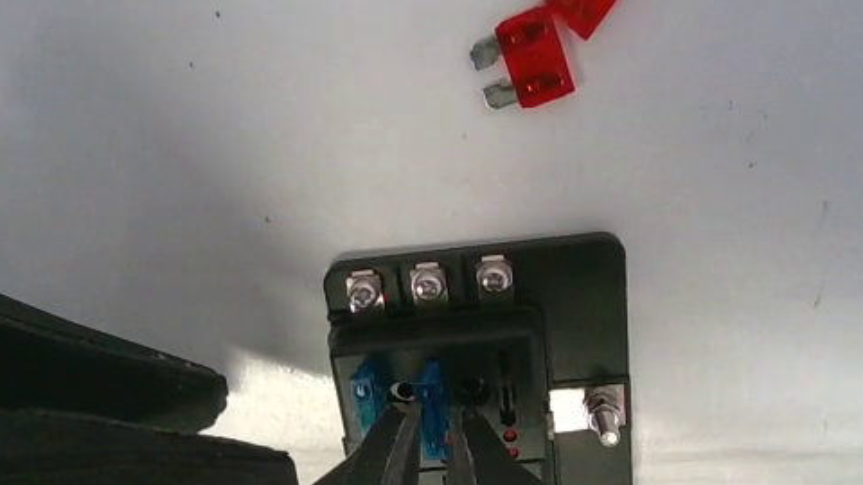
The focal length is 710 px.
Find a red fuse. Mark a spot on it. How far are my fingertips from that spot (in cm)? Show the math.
Where the fingertips would meet: pixel (418, 420), depth ≈ 14.9 cm
Red fuse: pixel (525, 38), depth ≈ 14.7 cm
Forward = object depth - fingertip depth = 14.7 - 14.9 = -0.2 cm
Right of the fingertips ≈ 2.2 cm
Down from the fingertips ≈ -8.0 cm
Straight-line distance = √(forward² + right² + down²) = √((-0.2)² + 2.2² + (-8.0)²) = 8.3 cm
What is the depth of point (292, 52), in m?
0.152
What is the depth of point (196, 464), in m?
0.131
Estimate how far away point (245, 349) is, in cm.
18.1
